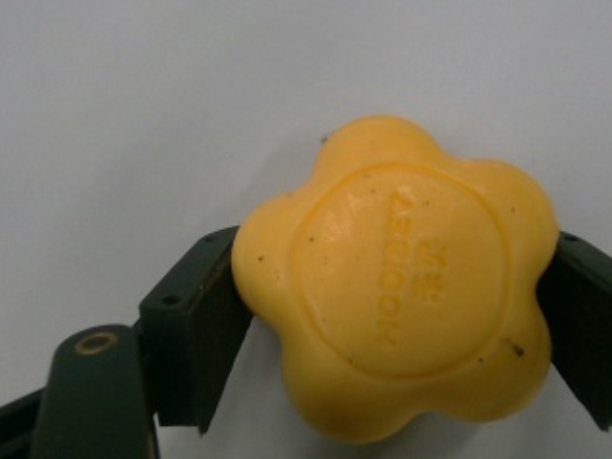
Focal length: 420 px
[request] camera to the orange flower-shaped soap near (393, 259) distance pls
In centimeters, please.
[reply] about 6.4 cm
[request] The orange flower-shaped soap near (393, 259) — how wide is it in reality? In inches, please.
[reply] about 2.2 in
